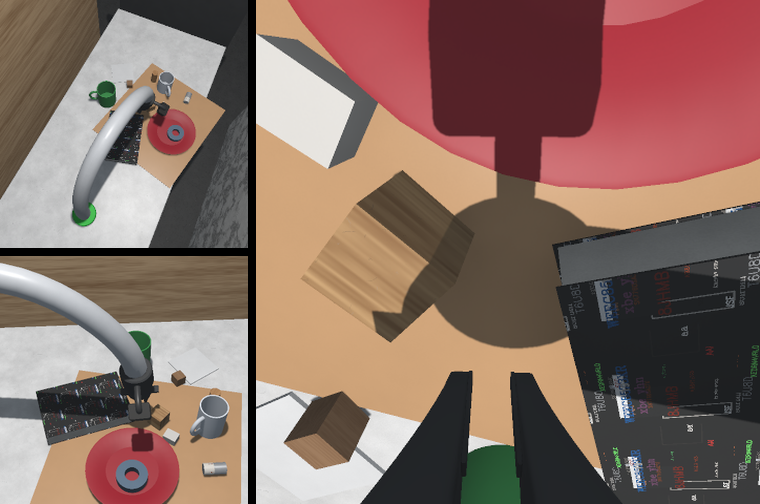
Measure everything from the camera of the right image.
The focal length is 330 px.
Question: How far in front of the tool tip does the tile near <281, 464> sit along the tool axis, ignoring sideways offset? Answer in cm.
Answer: Still 9.1 cm.

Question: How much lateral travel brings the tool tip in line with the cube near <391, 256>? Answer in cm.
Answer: Estimate: 3.1 cm to the left.

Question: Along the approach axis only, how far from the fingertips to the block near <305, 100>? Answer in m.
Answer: Approx. 0.032 m.

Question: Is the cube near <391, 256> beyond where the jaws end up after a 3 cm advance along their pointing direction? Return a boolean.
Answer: False

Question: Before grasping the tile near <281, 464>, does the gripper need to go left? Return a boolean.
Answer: True

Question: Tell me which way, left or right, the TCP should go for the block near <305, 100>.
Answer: It's left for the block near <305, 100>.

